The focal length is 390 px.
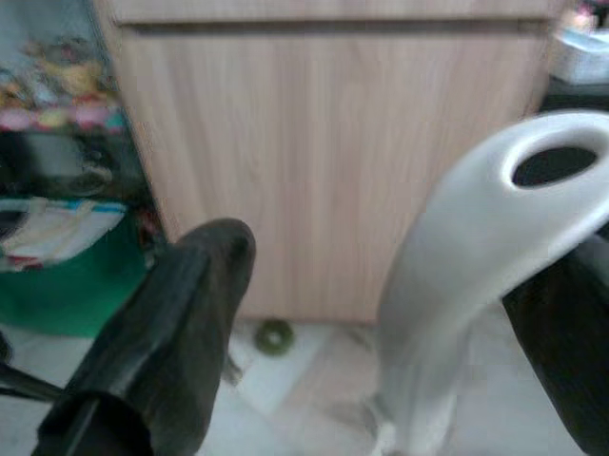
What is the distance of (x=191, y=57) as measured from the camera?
0.490 metres

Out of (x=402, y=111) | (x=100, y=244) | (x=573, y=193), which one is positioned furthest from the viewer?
(x=100, y=244)

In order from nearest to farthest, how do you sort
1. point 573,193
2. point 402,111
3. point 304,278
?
point 573,193 < point 402,111 < point 304,278

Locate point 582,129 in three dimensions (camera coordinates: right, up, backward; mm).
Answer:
(54, 19, -74)

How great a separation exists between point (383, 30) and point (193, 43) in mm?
235

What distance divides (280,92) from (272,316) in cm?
50.9

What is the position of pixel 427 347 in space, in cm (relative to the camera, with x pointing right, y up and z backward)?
(2.7, -2.7, -8.5)

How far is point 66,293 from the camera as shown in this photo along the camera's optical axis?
83.2cm

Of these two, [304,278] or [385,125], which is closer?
[385,125]

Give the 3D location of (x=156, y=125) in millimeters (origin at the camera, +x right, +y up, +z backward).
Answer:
(-214, 148, -557)

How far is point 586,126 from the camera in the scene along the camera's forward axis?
7.4 centimetres

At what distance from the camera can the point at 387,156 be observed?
1.864 feet

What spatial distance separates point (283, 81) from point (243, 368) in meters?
0.644

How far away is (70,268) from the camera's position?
0.818 metres

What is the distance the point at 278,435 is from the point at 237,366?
0.178m

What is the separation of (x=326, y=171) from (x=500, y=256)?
1.744 feet

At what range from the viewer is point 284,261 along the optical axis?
2.397ft

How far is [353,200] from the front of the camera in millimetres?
627

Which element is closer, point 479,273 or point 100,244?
point 479,273

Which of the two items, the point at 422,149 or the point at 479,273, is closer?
the point at 479,273

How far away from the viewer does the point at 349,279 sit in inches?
29.76

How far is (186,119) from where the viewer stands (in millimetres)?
548

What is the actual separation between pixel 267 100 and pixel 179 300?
0.496m
